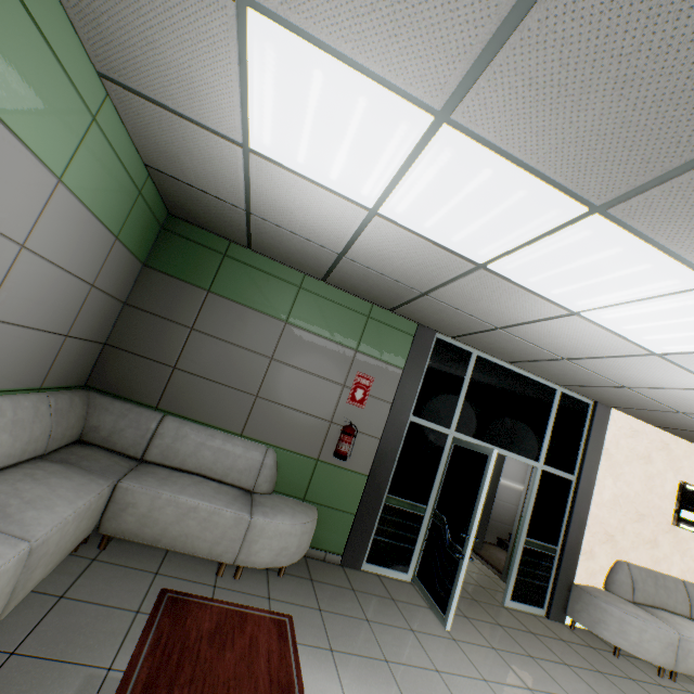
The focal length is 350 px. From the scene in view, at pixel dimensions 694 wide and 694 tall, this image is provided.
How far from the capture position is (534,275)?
2719mm

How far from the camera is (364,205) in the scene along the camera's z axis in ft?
8.52

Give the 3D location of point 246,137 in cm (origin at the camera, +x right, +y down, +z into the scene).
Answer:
(-68, -141, 234)

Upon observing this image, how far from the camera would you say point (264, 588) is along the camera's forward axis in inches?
129

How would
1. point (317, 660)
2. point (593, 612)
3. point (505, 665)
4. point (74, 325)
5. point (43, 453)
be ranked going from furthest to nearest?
point (593, 612), point (505, 665), point (74, 325), point (43, 453), point (317, 660)

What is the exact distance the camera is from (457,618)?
13.3 ft

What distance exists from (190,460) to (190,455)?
5 centimetres

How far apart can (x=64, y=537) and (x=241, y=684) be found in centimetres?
158

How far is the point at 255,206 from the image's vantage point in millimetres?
3217

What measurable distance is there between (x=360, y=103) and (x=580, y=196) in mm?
1262

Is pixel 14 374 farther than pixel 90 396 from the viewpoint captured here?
No

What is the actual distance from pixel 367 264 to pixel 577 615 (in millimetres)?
5709

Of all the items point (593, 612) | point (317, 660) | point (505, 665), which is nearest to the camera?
point (317, 660)

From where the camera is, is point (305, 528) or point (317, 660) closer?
point (317, 660)

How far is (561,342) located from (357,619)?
350 centimetres

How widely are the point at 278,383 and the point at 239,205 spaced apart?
82.4 inches

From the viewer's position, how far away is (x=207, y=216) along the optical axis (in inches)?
150

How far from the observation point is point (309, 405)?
443 cm

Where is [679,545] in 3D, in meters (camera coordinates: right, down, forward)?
(5.54, 3.32, 5.79)

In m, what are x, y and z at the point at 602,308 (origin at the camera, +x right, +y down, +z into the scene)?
(2.10, -0.32, 2.86)

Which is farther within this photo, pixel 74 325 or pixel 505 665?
pixel 505 665

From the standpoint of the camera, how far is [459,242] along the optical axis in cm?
263

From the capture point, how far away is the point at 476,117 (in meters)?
1.62
